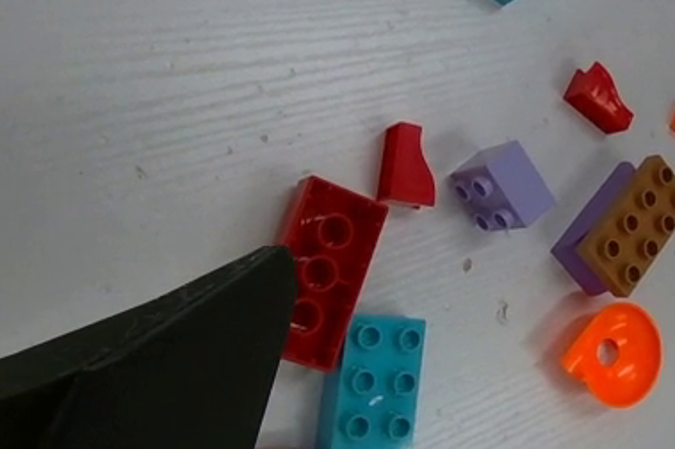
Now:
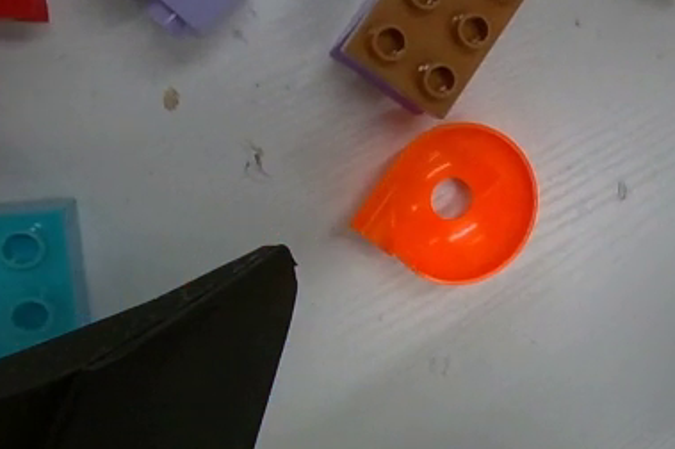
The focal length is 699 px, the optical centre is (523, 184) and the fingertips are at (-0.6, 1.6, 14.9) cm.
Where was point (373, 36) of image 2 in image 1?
[604, 244]
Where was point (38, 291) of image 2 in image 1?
[413, 368]
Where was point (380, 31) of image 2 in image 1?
[608, 241]
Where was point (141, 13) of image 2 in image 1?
[463, 212]
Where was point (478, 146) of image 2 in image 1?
[632, 320]
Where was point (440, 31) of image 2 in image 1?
[634, 246]
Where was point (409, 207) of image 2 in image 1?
[591, 352]
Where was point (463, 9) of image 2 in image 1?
[647, 236]
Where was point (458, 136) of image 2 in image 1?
[624, 311]
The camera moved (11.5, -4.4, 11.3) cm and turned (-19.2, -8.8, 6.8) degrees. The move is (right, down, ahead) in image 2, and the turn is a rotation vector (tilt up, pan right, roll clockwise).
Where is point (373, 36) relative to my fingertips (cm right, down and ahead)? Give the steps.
In image 1: (604, 244)
Lens distortion: small
With the camera's turn undone = (604, 244) rotated by (19.2, 8.8, -6.8) degrees = (713, -14)
Parallax in x = 713 − 373 = 340 px
Pixels from centre = 713 − 523 = 190 px
Depth = (focal length × move right − pixels from centre × move ahead) ÷ parallax = (699 × 11.5 − 190 × 11.3) ÷ 340 = (8038.5 − 2147) ÷ 340 = 5891.5 ÷ 340 = 17.3 cm
Right of the camera = (x − centre x) × depth ÷ focal length = (373 − 523) × 17.3 ÷ 699 = -3.7 cm
Down from the camera = (y − centre y) × depth ÷ focal length = (36 − 184) × 17.3 ÷ 699 = -3.7 cm
From the fingertips = (right, down, depth) − fingertips = (-3.7, -3.7, 17.3) − (-0.6, 1.6, 14.9) = (-3.1, -5.3, 2.4) cm
Would closing now pinch that exact spot? no
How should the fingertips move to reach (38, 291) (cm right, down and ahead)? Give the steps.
In image 1: (413, 368)
Lens distortion: small
With the camera's turn undone = (413, 368) rotated by (19.2, 8.8, -6.8) degrees = (532, 134)
Parallax in x = 532 − 38 = 494 px
Pixels from centre = 532 − 523 = 9 px
Depth = (focal length × move right − pixels from centre × move ahead) ÷ parallax = (699 × 11.5 − 9 × 11.3) ÷ 494 = (8038.5 − 101.7) ÷ 494 = 7936.8 ÷ 494 = 16.1 cm
Right of the camera = (x − centre x) × depth ÷ focal length = (38 − 523) × 16.1 ÷ 699 = -11.2 cm
Down from the camera = (y − centre y) × depth ÷ focal length = (291 − 184) × 16.1 ÷ 699 = 2.5 cm
From the fingertips = (right, down, depth) − fingertips = (-11.2, 2.5, 16.1) − (-0.6, 1.6, 14.9) = (-10.6, 0.9, 1.2) cm
Would closing now pinch that exact spot? no
